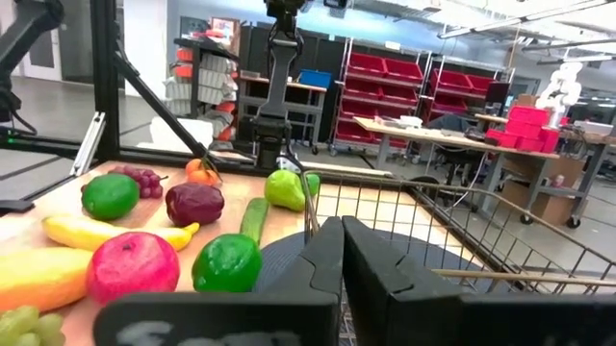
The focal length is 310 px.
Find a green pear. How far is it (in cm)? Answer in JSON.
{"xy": [285, 196], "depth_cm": 57.1}
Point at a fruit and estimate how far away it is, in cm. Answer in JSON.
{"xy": [133, 267], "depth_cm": 27.3}
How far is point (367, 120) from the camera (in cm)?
295.9
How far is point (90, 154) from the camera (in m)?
0.636
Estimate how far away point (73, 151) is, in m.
0.689
